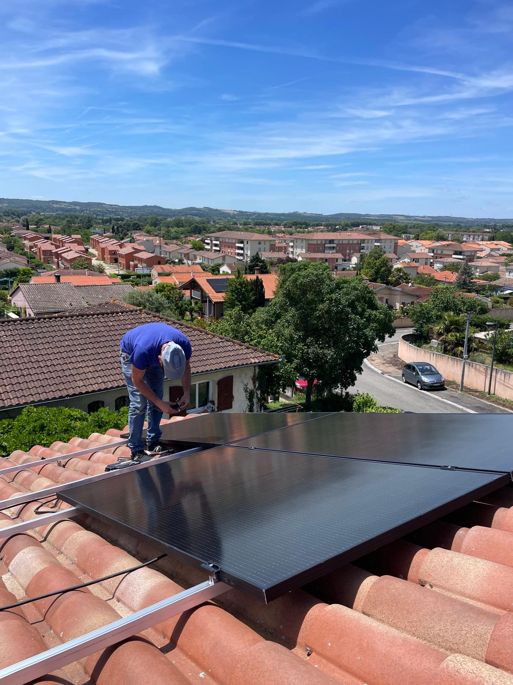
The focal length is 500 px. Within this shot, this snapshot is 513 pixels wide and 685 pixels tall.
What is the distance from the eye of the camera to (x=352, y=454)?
4.44 meters

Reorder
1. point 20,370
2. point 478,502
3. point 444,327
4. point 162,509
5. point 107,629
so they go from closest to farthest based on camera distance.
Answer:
1. point 107,629
2. point 162,509
3. point 478,502
4. point 20,370
5. point 444,327

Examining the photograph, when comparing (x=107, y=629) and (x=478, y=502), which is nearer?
(x=107, y=629)

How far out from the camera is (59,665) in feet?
7.09

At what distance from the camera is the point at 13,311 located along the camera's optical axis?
198ft

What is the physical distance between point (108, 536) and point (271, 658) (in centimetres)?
231

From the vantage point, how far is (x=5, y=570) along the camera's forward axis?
389cm

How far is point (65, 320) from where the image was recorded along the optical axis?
1847 centimetres

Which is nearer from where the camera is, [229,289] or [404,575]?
[404,575]

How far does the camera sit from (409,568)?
3.22 metres

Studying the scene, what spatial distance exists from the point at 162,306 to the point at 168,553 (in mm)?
53719

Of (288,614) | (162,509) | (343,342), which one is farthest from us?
(343,342)

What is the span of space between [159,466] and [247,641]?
244 centimetres

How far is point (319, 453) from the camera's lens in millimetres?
4496

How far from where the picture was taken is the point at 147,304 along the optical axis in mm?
54313

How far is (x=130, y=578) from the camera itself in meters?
3.22

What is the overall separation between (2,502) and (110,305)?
22805 millimetres

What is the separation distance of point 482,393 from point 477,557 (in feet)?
114

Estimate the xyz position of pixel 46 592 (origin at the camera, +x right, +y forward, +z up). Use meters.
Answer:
(-1.37, 3.27, -1.64)

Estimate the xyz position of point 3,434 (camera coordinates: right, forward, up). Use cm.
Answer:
(-570, 1123, -207)

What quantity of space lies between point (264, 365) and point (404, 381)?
2154cm

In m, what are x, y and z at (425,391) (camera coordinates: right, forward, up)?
(12.05, 35.66, -3.48)

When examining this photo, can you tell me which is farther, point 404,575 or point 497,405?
point 497,405
